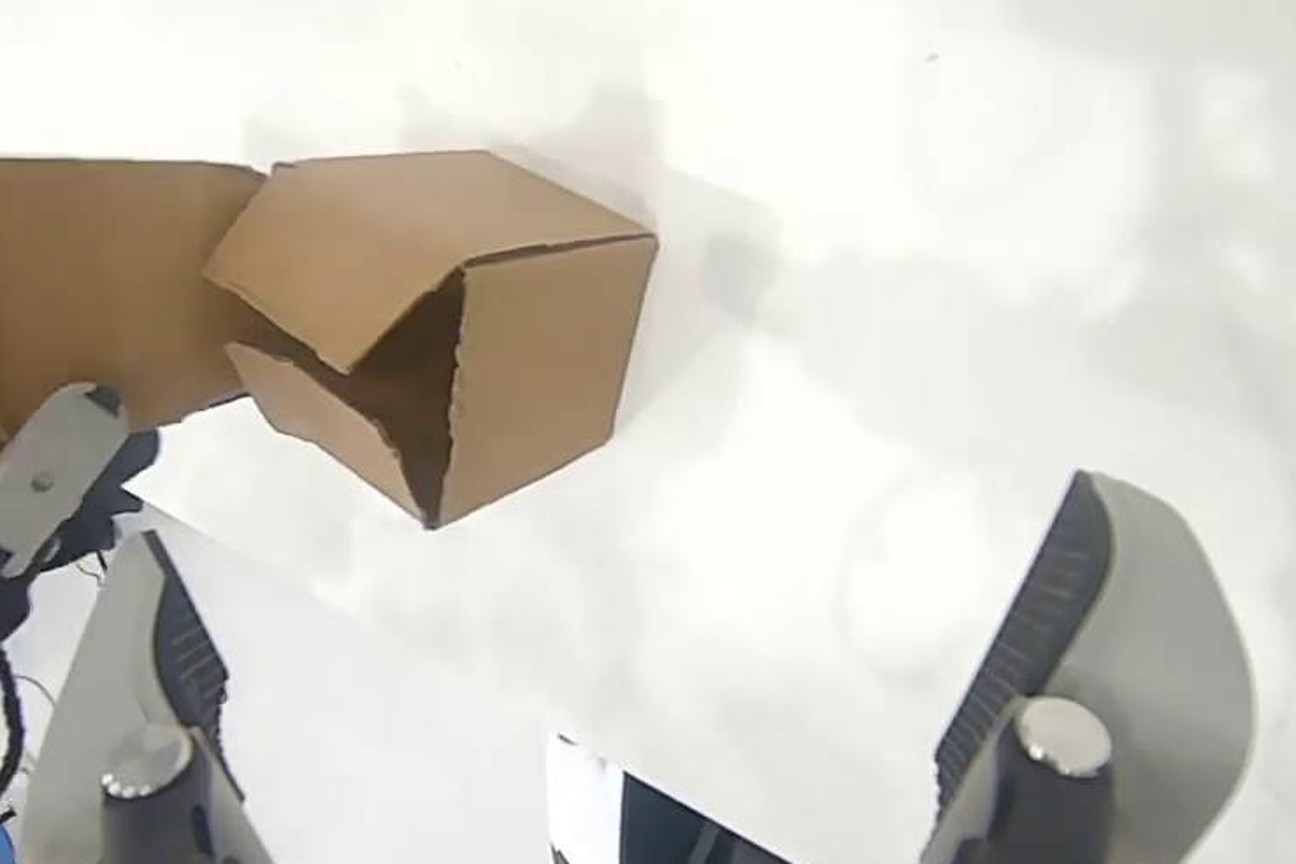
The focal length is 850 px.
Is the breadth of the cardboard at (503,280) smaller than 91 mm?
no
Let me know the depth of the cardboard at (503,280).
20.7 cm
